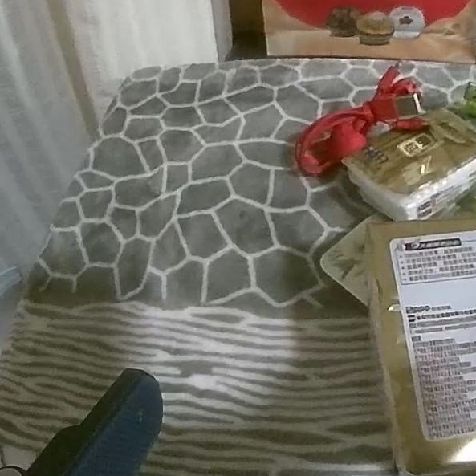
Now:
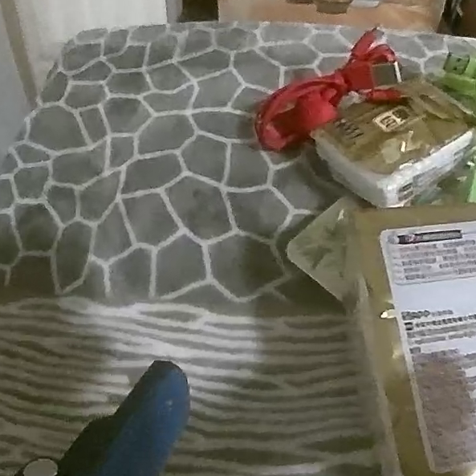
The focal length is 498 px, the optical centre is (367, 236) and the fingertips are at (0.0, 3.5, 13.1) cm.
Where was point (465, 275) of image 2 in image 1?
[463, 277]
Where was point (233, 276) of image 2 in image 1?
[275, 285]
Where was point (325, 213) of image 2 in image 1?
[354, 230]
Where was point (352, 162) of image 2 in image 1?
[378, 184]
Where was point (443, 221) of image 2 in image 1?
[445, 231]
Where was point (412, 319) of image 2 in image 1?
[415, 313]
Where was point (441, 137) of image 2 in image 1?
[458, 160]
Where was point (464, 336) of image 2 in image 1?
[459, 328]
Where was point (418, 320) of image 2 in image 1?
[419, 314]
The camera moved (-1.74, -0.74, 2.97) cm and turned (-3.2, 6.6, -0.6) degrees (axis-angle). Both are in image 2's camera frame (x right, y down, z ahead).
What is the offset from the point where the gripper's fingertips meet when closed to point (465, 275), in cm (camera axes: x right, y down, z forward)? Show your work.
In image 1: (463, 277)
Lens distortion: small
Corrected for the turn = (463, 277) rotated by (3.2, -6.6, 0.6) degrees = (404, 249)
Parallax in x = 404 - 465 = -61 px
Pixels from centre = 404 - 367 = 37 px
Depth = (focal length · move right - pixels from centre · move ahead) / parallax = (498 · (-1.74) - 37 · 2.97) / (-61) = (-866.52 - 109.89) / (-61) = -976.41 / (-61) = 16.0 cm
Right of the camera = (x - centre x) · depth / focal length = (465 - 367) · 16.0 / 498 = 3.1 cm
Down from the camera = (y - centre y) · depth / focal length = (275 - 236) · 16.0 / 498 = 1.3 cm
From the fingertips = (right, down, depth) - fingertips = (3.1, 1.3, 16.0) - (0.0, 3.5, 13.1) = (3.1, -2.2, 2.9) cm
If I closed now, would that point be between the fingertips? no
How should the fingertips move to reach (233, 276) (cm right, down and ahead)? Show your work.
In image 1: (275, 285)
Lens distortion: small
Corrected for the turn = (275, 285) rotated by (3.2, -6.6, 0.6) degrees = (214, 257)
Parallax in x = 214 - 233 = -19 px
Pixels from centre = 214 - 367 = -153 px
Depth = (focal length · move right - pixels from centre · move ahead) / parallax = (498 · (-1.74) - (-153) · 2.97) / (-19) = (-866.52 - (-454.41)) / (-19) = -412.11 / (-19) = 21.7 cm
Right of the camera ≈ -6.0 cm
Down from the camera ≈ 1.8 cm
From the fingertips = (right, down, depth) - fingertips = (-6.0, 1.8, 21.7) - (0.0, 3.5, 13.1) = (-6.0, -1.7, 8.6) cm
If I closed now, would that point be between the fingertips? no
